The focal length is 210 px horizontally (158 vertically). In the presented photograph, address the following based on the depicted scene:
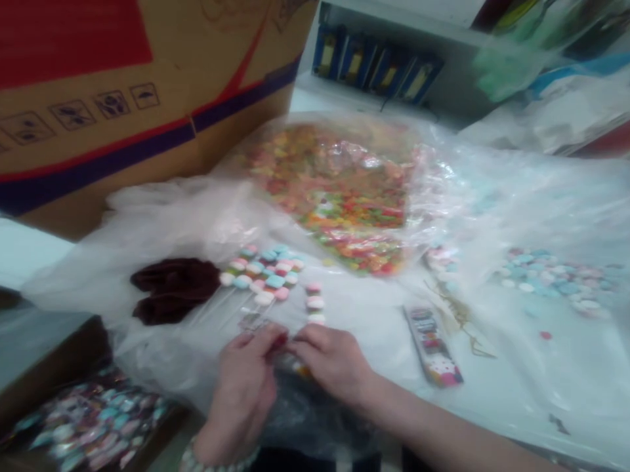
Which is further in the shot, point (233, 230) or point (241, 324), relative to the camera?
point (233, 230)

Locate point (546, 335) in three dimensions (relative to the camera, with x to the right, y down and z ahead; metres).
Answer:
(0.460, 0.263, 0.403)

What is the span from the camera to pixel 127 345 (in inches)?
11.02

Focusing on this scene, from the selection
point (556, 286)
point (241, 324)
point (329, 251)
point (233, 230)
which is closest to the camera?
point (241, 324)

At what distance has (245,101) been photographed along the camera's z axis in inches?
16.80

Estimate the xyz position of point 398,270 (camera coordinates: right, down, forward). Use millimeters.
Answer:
(165, 90, 409)

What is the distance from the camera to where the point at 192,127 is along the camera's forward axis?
345mm

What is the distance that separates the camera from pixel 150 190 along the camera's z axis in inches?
13.24

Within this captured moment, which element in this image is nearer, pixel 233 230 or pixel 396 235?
pixel 233 230

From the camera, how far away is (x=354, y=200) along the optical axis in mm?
502

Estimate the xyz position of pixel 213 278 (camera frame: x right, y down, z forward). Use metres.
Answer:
(-0.168, 0.094, 0.347)

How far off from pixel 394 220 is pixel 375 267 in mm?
167

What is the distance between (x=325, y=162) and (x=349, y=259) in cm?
32.5

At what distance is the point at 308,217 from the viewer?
45.0cm

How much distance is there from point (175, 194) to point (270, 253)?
20.2 cm

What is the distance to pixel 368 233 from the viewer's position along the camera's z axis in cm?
44.8

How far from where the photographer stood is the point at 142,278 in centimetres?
29.9

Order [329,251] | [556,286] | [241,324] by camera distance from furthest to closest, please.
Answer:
[556,286], [329,251], [241,324]

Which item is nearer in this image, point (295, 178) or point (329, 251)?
point (329, 251)

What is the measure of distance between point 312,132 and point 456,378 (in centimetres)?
68.6

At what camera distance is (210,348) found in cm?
27.1

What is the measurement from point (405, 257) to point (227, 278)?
1.078 ft

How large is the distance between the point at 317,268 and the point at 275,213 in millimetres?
166
